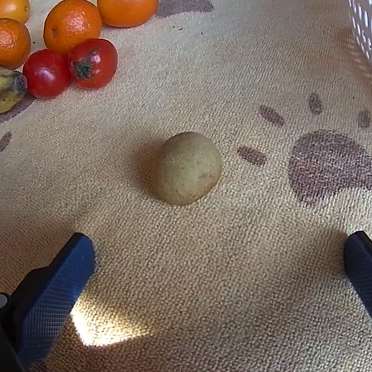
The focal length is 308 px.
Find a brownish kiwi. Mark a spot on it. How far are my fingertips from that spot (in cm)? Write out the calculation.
Where the fingertips would meet: pixel (219, 235), depth ≈ 12.9 cm
Brownish kiwi: pixel (186, 168), depth ≈ 11.0 cm
Ahead = object depth − fingertip depth = 11.0 − 12.9 = -1.9 cm
Right of the fingertips ≈ -1.2 cm
Down from the fingertips ≈ -3.0 cm
Straight-line distance = √(ahead² + right² + down²) = √((-1.9)² + (-1.2)² + (-3.0)²) = 3.7 cm
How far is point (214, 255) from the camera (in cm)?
11.1
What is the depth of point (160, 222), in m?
0.119
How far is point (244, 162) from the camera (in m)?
0.134
